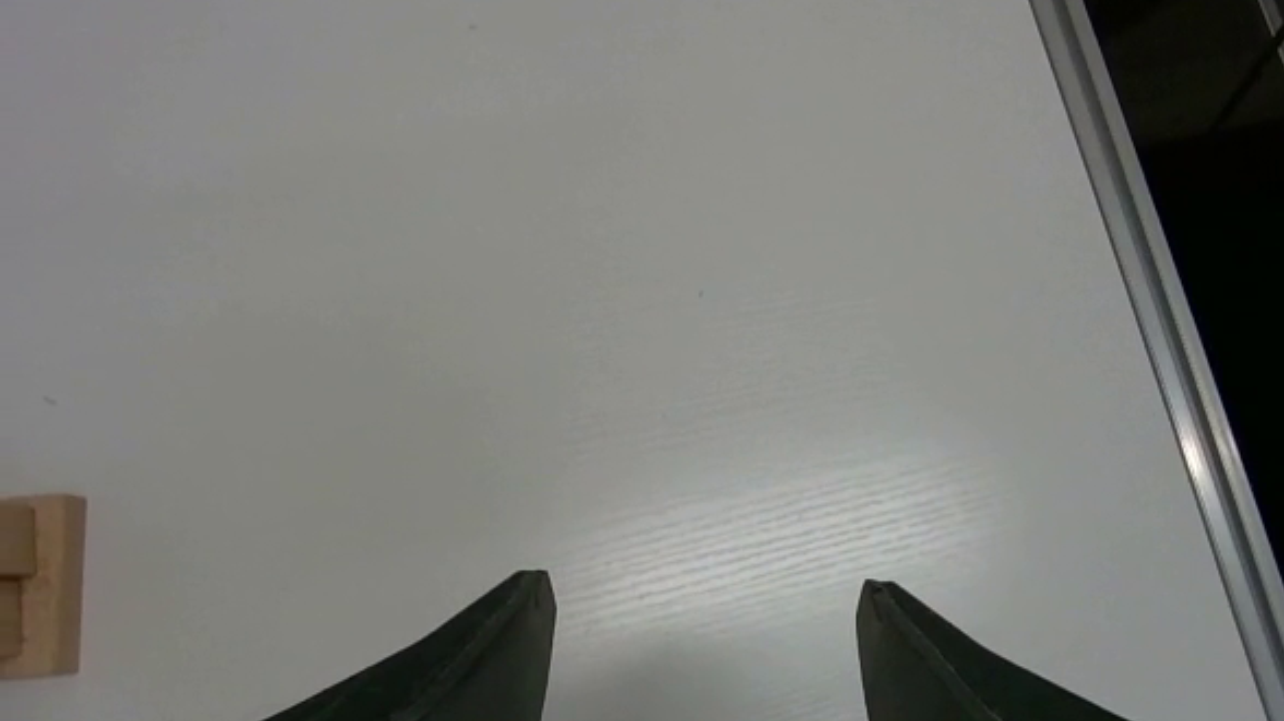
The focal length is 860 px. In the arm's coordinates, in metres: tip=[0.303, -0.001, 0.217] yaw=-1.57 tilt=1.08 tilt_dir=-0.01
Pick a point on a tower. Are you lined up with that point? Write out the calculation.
Tower: pixel (40, 584)
Where the gripper would land if lowered straight down: (693, 633)
Offset right in the picture: about -0.271 m
Offset up in the picture: about 0.018 m
Picture right, in the arm's axes = (cos(yaw), sin(yaw)) = (cos(-1.57), sin(-1.57)) = (0.001, -1.000)
Picture up, in the arm's axes = (-sin(yaw), cos(yaw)) = (1.000, 0.001)
Move = offset right * picture right + offset up * picture up = -0.271 * (0.001, -1.000) + 0.018 * (1.000, 0.001) = (0.018, 0.271) m
Target = tip + move = (0.303, -0.001) + (0.018, 0.271) = (0.321, 0.270) m
Distance to move = sqrt(0.018^2 + 0.271^2) = 0.272 m
Lined up (within 0.02 m)? 0.272 >= 0.02, so no
